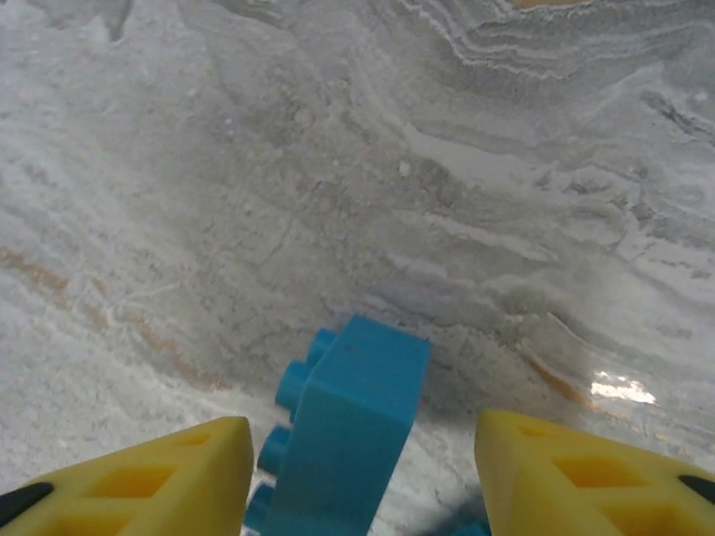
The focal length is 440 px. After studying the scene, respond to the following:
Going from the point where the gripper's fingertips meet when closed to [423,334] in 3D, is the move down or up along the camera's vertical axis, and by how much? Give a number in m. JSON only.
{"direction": "up", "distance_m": 0.021}

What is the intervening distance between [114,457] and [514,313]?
0.261ft

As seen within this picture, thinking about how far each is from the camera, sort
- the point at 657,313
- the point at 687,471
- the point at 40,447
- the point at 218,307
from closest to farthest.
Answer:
the point at 687,471 → the point at 657,313 → the point at 218,307 → the point at 40,447

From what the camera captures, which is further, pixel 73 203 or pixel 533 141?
pixel 73 203

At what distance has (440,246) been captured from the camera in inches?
3.65

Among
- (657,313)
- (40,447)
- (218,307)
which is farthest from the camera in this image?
(40,447)

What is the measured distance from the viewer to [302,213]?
98 mm

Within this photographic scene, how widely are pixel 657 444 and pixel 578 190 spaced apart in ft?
0.189

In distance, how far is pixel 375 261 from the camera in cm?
9.7

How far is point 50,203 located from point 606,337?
13.9cm

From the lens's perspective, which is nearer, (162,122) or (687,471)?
(687,471)

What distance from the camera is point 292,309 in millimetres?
105

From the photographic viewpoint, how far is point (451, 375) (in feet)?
0.327

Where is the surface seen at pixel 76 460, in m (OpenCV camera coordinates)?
(-0.091, 0.062, 0.138)

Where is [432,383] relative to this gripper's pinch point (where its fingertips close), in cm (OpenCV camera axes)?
(1.6, -0.9, 0.8)

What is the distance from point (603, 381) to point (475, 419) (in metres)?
0.029

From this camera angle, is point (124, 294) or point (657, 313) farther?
point (124, 294)

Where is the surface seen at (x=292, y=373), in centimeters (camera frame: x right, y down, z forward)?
(-1.3, 2.0, 8.4)

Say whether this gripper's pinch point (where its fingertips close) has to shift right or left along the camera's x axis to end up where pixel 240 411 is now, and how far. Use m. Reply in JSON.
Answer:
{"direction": "left", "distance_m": 0.033}

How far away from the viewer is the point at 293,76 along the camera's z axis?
91mm

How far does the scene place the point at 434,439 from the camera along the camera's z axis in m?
0.105

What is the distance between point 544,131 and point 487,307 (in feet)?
0.122

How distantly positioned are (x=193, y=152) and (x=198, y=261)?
0.087ft

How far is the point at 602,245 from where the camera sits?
0.279 feet

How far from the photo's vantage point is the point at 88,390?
0.129 meters

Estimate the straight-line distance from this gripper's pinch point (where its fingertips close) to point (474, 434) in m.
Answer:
0.028

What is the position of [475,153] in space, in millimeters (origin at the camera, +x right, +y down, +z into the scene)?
(23, -23, 86)
